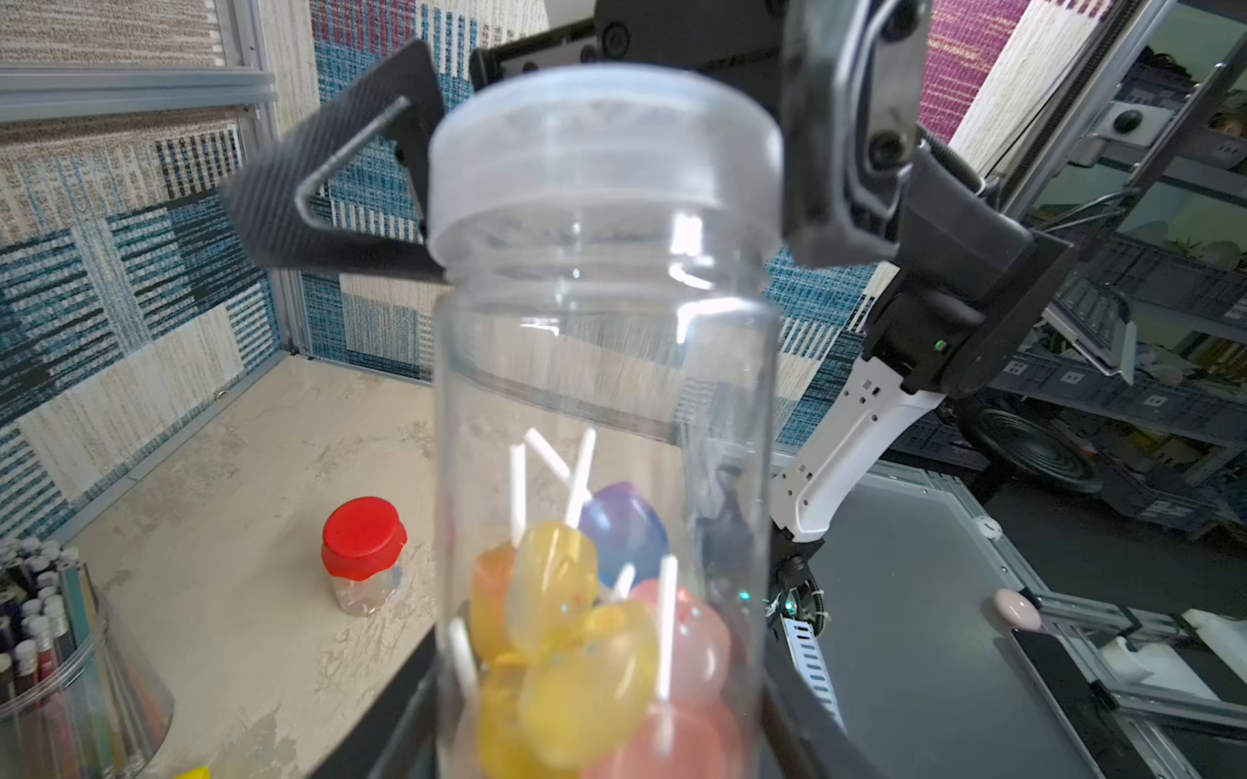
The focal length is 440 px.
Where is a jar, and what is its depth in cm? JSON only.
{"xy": [365, 533], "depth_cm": 40.9}
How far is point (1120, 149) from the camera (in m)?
0.551
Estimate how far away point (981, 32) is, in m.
0.504
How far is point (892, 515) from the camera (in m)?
0.747
